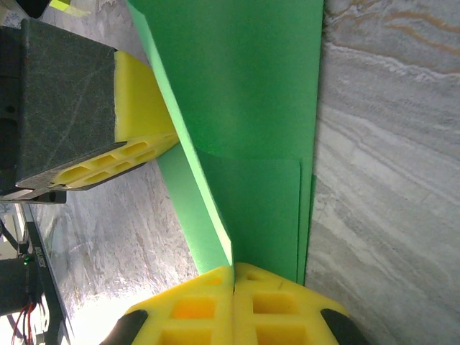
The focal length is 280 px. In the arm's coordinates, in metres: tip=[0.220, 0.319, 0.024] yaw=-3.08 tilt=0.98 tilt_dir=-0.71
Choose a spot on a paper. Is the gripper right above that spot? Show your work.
Paper: pixel (251, 86)
Going straight down, the gripper lands at: (252, 275)
Offset right in the picture ≈ 0.013 m
Offset up in the picture ≈ 0.063 m
Picture right, in the arm's axes = (cos(yaw), sin(yaw)) = (cos(-3.08), sin(-3.08)) = (-0.998, -0.062)
Picture up, in the arm's axes = (-sin(yaw), cos(yaw)) = (0.062, -0.998)
Move = offset right × picture right + offset up × picture up = 0.013 × (-0.998, -0.062) + 0.063 × (0.062, -0.998) = (-0.009, -0.064) m
Target = tip + move = (0.220, 0.319) + (-0.009, -0.064) = (0.211, 0.255) m
Length of the move = √((-0.009)² + (-0.064)²) = 0.065 m
Lined up (within 0.02 m)? 0.065 ≥ 0.02, so no
